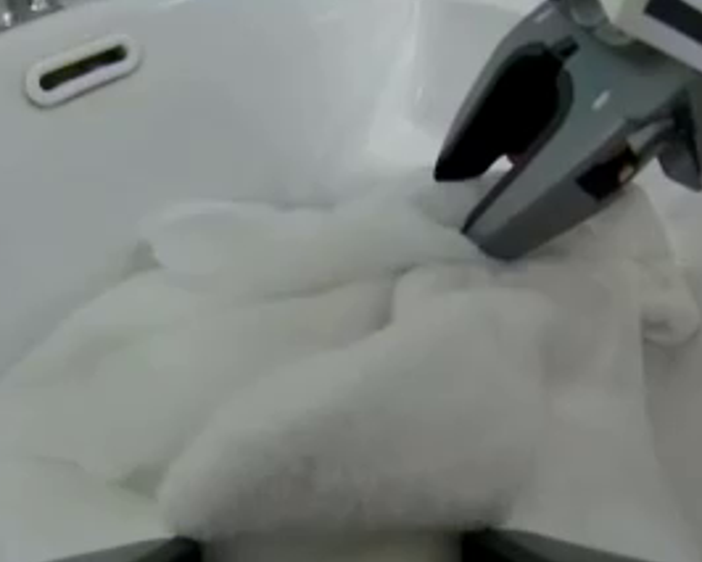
<question>how far away is pixel column 40, row 25 from the camera in this shot
Give it in inches. Number only.</question>
<answer>6.0</answer>
<question>the depth at pixel column 80, row 191? Give it in inches. Number only.</question>
<answer>5.9</answer>
<question>Find the depth of pixel column 106, row 19. Give it in inches. Number only.</question>
<answer>6.8</answer>
<question>Say the depth of pixel column 526, row 38. Give it in inches. Number only.</question>
<answer>6.8</answer>
<question>need distance pixel column 40, row 25 to pixel column 106, row 19
Give it in inches. Number only.</question>
<answer>1.4</answer>
<question>If I drew a straight line from pixel column 523, row 40 to pixel column 80, row 191, how long would it be? Give it in inches. Number only.</question>
<answer>8.4</answer>
